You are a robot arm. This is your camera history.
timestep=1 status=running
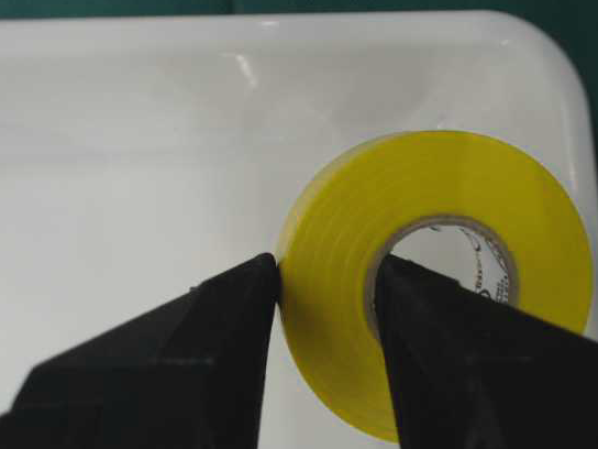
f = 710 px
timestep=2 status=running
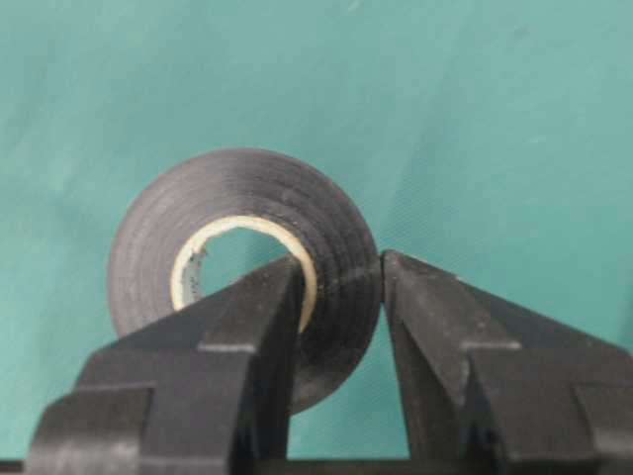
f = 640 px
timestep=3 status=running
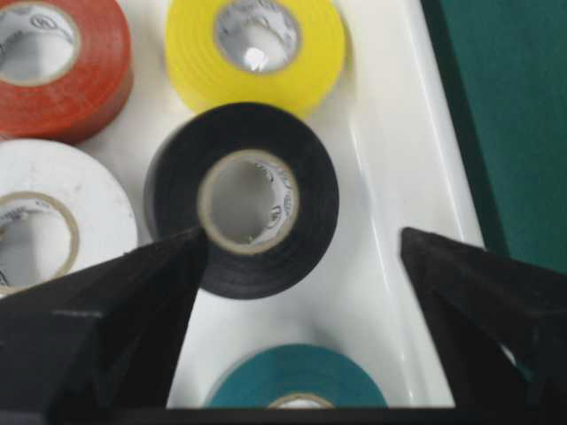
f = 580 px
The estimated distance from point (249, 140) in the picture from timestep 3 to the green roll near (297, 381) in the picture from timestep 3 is 89 mm.
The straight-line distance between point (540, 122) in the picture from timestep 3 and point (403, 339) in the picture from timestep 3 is 128 mm.
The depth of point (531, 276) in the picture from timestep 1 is 141 mm.
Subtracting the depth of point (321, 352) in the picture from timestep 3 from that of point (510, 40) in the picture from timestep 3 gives 72 mm.
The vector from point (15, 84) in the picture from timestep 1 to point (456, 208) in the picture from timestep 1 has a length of 128 mm.
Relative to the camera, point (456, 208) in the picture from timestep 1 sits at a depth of 137 mm.
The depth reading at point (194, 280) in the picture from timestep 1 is 221 mm.
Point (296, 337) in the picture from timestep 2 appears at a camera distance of 136 mm.
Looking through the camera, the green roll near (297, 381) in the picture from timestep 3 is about 208 mm away.
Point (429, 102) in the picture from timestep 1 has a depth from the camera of 228 mm.
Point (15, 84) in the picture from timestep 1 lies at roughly 196 mm from the camera.
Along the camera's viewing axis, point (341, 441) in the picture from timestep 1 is 226 mm out.
